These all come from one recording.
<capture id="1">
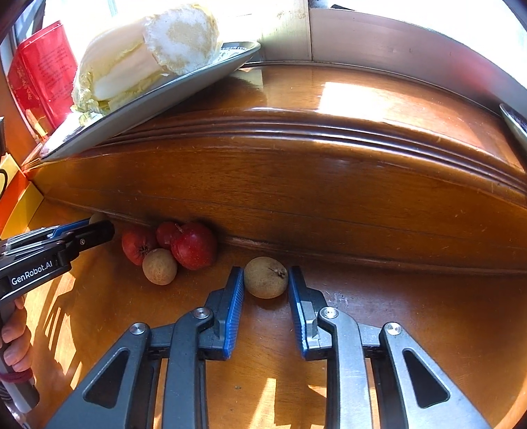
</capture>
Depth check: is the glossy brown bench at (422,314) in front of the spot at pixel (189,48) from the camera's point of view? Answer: No.
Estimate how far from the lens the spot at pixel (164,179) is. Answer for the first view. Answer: 11.9 cm.
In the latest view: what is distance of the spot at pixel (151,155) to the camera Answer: 10.4 cm.
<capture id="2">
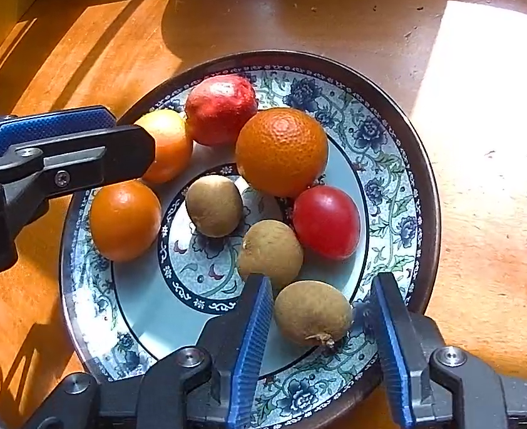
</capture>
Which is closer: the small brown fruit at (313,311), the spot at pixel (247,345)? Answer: The spot at pixel (247,345).
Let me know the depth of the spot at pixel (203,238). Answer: 17.1 cm.
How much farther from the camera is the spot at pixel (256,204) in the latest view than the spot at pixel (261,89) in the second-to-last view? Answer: 6.6 cm.
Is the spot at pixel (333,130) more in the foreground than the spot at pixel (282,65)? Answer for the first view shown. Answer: Yes.
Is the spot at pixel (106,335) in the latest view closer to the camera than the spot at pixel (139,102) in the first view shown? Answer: No.
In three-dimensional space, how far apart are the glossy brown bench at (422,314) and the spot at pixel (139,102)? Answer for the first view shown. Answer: 19.2 cm.
